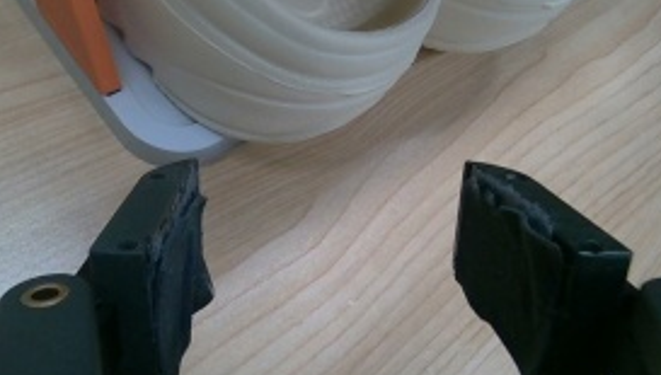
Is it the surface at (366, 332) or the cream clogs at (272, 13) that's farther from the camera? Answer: surface at (366, 332)
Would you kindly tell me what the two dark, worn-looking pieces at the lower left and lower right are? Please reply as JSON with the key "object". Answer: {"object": "gripper fingers"}
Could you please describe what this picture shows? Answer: Cream-coloured, ridged items that look like footwear sit beside a grey, rounded-edged piece with an orange part on a light wood-grain surface, with a black gripper's two fingers in the foreground.
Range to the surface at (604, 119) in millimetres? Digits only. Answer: 265
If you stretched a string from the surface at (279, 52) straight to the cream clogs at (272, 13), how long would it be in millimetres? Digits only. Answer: 10
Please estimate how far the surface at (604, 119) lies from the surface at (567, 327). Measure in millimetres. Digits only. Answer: 218
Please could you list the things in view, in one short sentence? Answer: In view are cream ridged items resembling footwear, a grey piece with rounded edges, an orange part, a wood-grain surface and two black gripper fingers.
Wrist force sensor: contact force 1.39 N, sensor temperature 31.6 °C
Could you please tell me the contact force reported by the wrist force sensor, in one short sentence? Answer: The contact force is 1.39 N.
